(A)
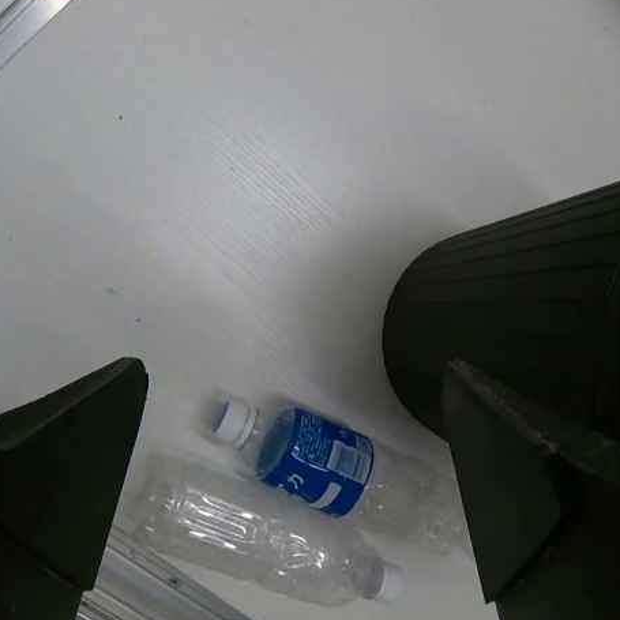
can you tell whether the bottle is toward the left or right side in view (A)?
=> left
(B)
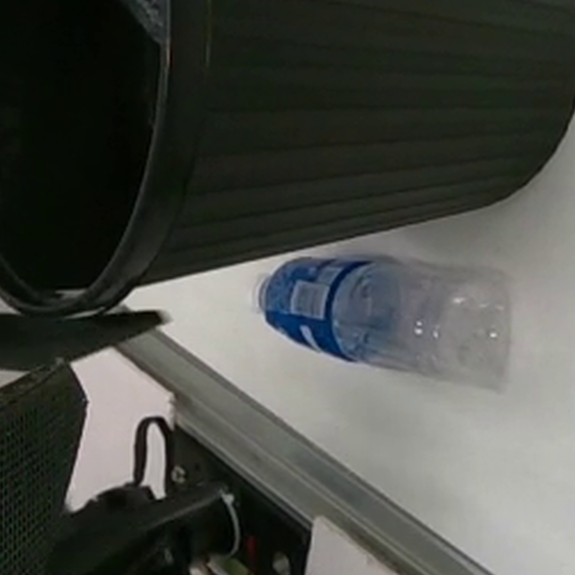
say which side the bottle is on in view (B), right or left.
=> right
